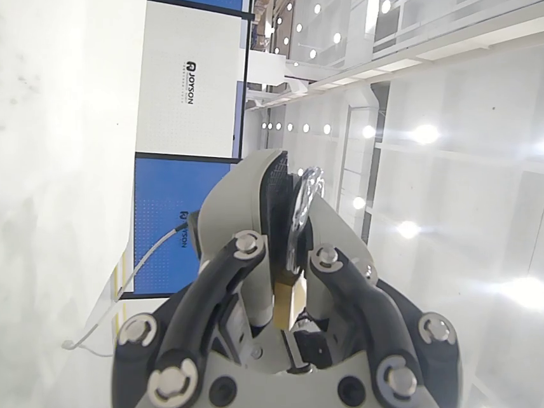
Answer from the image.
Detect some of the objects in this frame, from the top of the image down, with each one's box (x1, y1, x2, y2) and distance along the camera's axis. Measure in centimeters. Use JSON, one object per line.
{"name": "white partition panel", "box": [137, 1, 241, 158], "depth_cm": 265.0}
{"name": "blue partition panel", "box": [134, 158, 231, 294], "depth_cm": 282.2}

